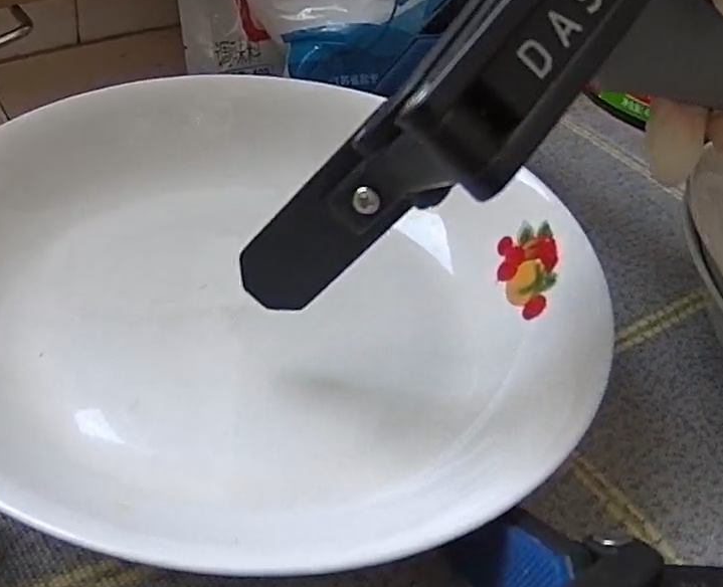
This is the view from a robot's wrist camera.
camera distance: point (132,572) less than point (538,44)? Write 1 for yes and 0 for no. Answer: 0
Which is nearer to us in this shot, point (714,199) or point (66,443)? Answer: point (66,443)
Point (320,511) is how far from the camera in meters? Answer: ~0.151 meters
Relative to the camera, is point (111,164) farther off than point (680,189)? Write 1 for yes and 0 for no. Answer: 0
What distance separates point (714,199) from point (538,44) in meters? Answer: ~0.155 meters
